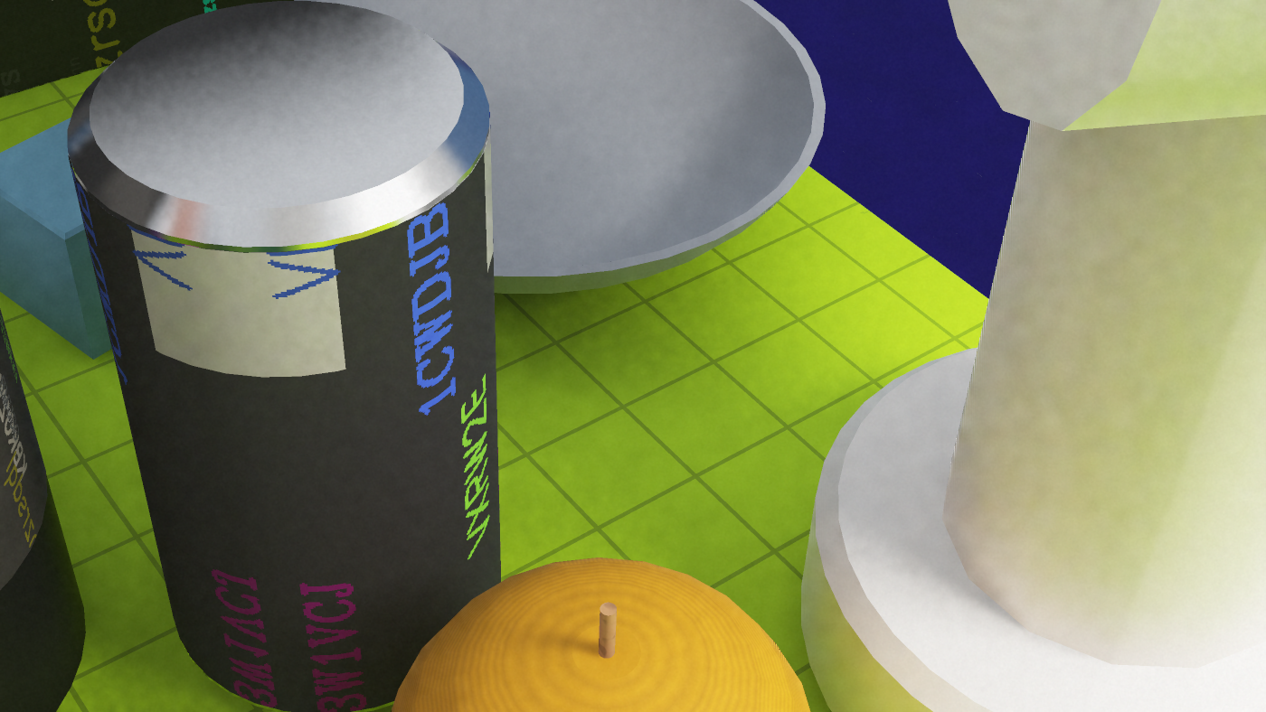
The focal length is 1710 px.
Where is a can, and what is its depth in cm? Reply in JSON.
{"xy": [301, 336], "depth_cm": 25.9}
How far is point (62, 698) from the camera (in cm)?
32.9
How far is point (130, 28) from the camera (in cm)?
48.8
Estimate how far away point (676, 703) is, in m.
0.254
